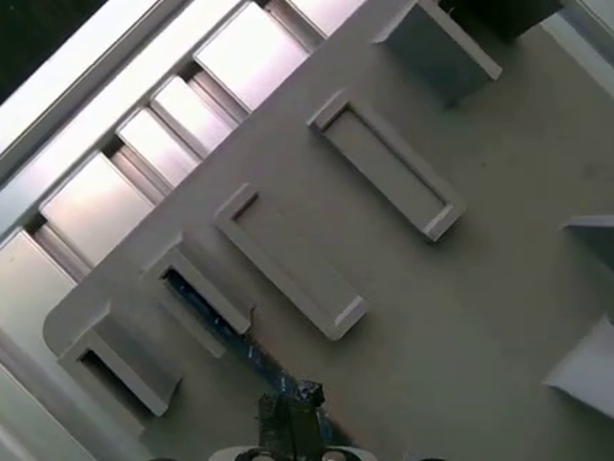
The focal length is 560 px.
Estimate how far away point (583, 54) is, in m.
0.21
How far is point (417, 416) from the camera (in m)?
0.20
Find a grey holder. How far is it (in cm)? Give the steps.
Location: (370, 145)
Opposite edges: (327, 103), (451, 223)
Apparent size = sqrt((451 - 327)^2 + (223 - 103)^2) = 173 px
Actual size ≈ 5.8 cm
Depth = focal length * actual size / apparent size = 560 * 5.8 / 173 = 18.8 cm
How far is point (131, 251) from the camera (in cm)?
19.8
